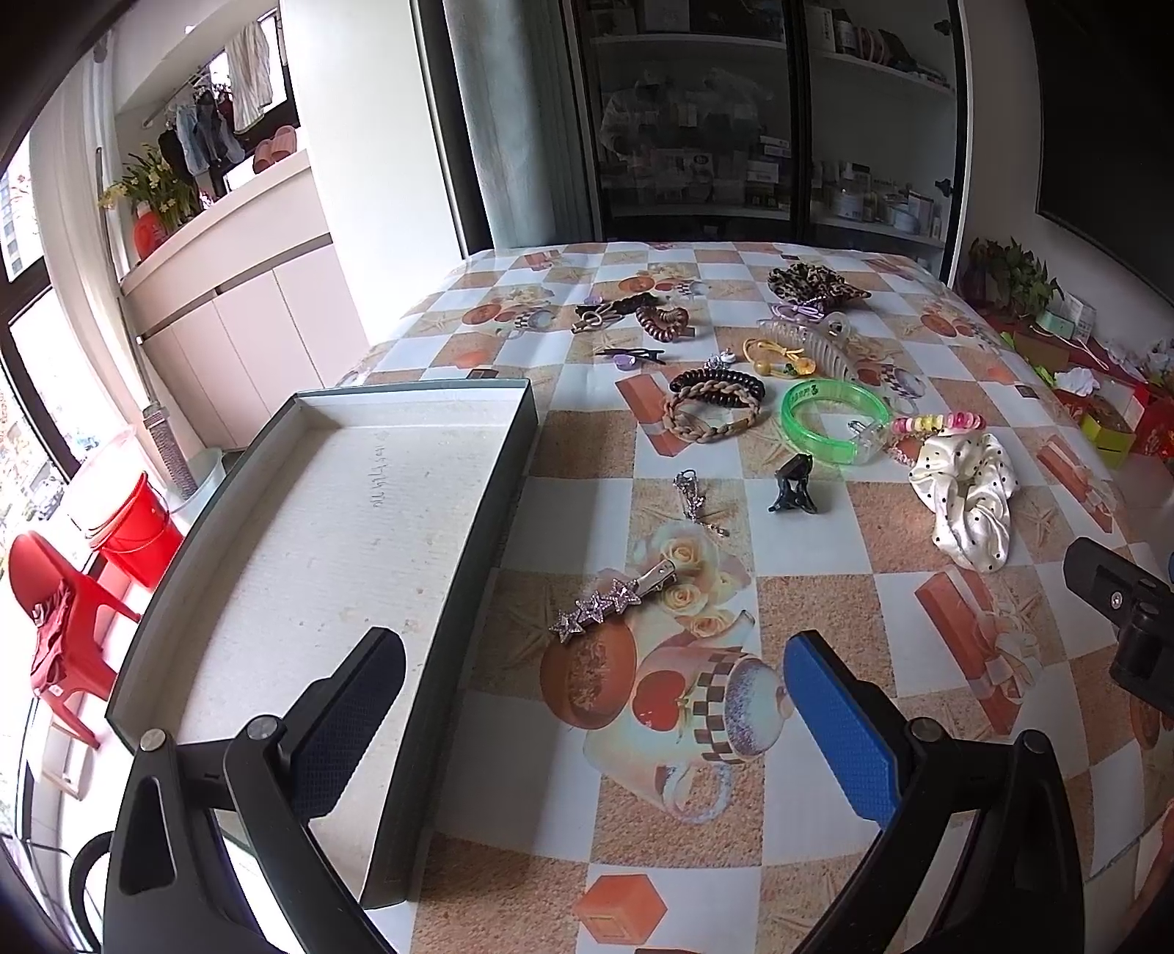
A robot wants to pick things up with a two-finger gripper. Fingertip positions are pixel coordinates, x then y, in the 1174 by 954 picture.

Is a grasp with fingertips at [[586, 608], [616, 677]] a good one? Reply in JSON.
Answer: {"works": false, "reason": "slips"}

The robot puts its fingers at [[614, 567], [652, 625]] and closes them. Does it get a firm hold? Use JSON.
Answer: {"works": true}

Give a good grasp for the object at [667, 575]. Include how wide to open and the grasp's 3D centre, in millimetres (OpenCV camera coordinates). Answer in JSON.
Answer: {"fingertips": [[601, 573], [635, 635]], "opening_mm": 37, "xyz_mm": [11, 46, 205]}

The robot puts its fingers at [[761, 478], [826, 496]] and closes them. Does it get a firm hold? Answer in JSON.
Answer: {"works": true}

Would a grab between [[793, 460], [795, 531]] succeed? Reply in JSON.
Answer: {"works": true}

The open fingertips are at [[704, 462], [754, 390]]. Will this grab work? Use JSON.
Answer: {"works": true}

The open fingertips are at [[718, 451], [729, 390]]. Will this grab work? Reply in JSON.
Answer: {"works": true}

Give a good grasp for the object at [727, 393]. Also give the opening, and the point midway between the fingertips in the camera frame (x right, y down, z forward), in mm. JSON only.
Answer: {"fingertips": [[661, 406], [762, 431]], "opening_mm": 70, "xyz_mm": [77, -55, 285]}

